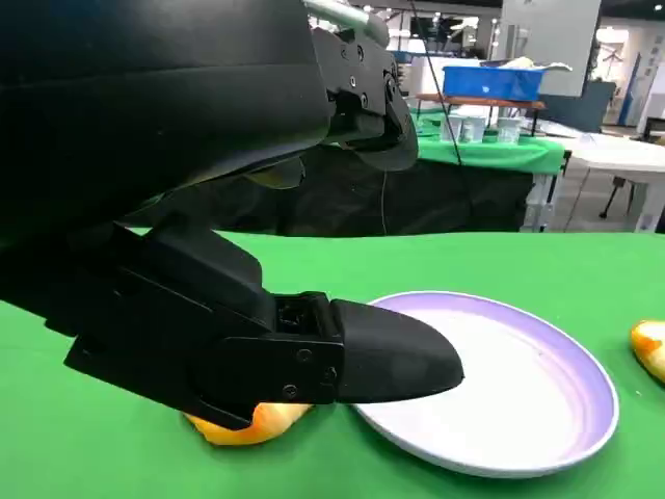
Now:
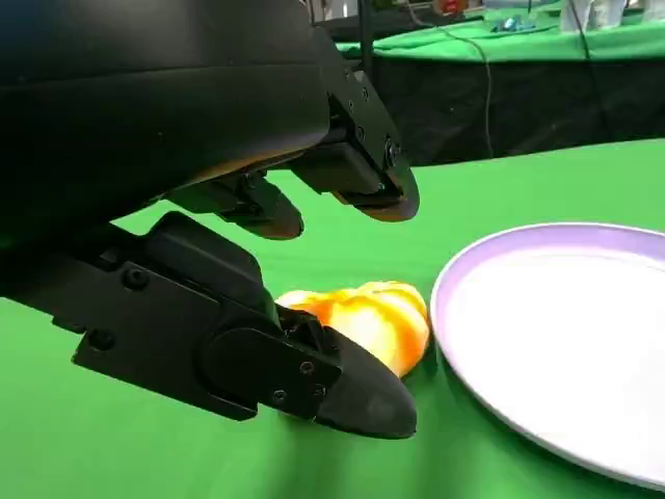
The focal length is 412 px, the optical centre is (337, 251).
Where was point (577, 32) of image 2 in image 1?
[452, 142]
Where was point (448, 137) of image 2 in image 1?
[349, 214]
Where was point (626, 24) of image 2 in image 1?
[486, 141]
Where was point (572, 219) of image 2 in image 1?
[446, 291]
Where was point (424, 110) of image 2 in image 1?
[330, 188]
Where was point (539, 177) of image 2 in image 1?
[423, 256]
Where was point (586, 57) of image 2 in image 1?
[458, 162]
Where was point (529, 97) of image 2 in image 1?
[416, 187]
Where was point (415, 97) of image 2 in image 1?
[322, 176]
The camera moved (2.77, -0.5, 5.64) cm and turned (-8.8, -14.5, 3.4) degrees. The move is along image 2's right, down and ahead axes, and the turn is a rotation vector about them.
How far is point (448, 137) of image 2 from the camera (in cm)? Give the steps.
In image 1: (349, 214)
Lens distortion: small
Corrected for the turn = (349, 214) rotated by (8.8, 14.5, -3.4) degrees = (454, 142)
Shift in x = 454 - 448 = 6 px, too small to triangulate
Estimated depth: about 83.8 cm
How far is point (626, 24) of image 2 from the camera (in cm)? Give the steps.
In image 1: (486, 141)
Lens distortion: small
Corrected for the turn = (486, 141) rotated by (8.8, 14.5, -3.4) degrees = (623, 33)
Shift in y = 33 - 24 = 9 px, too small to triangulate
Estimated depth: about 75.0 cm
